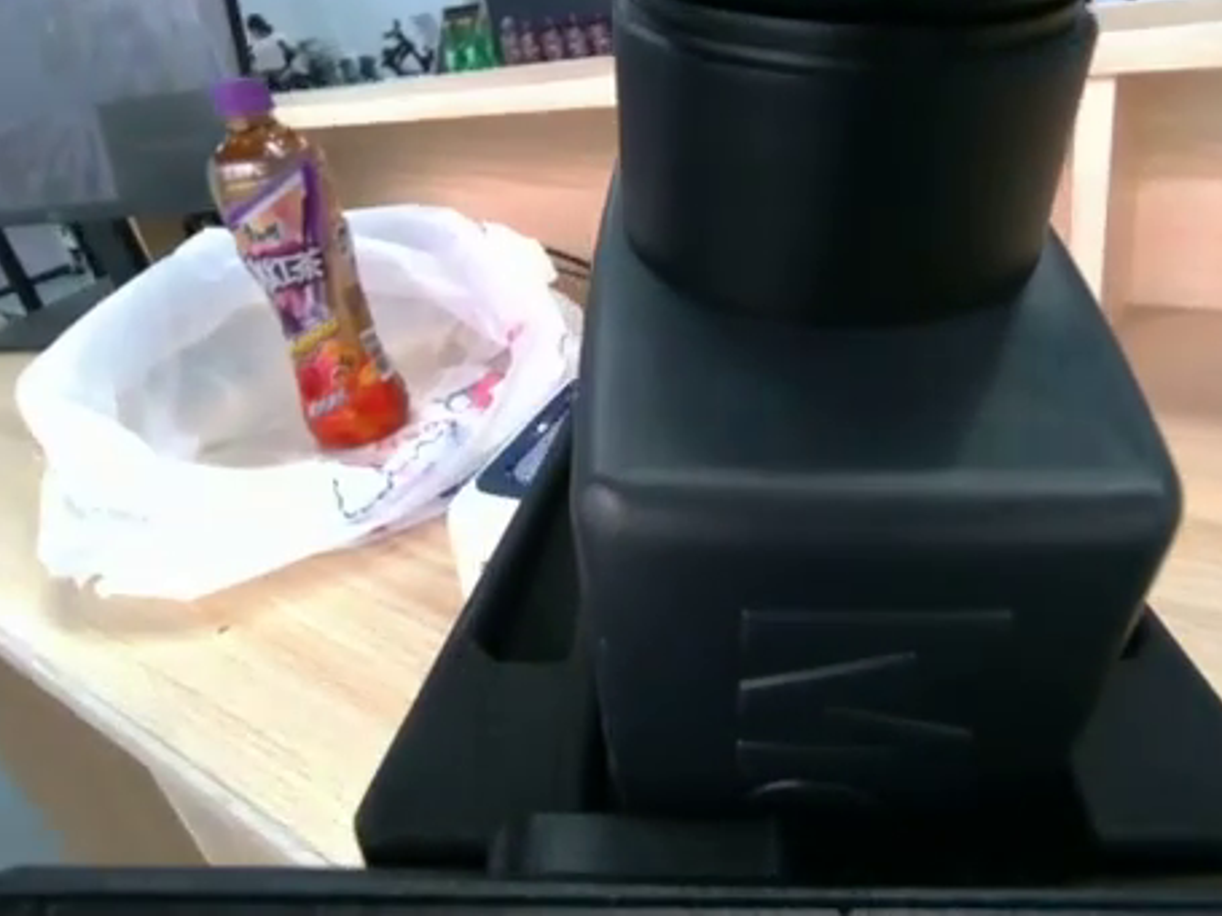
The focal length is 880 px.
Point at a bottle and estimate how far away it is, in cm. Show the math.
Location: (280, 213)
Edges: (233, 81), (363, 445)
Apparent span = √((363 - 233)² + (445 - 81)²) = 387 px
Physical span ≈ 22.1 cm
Depth = focal length × physical span / apparent span = 880 × 22.1 / 387 = 50.3 cm
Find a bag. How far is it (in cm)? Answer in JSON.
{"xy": [197, 495], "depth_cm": 45.9}
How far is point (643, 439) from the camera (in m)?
0.055
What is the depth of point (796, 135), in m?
0.056
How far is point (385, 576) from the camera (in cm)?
41.8
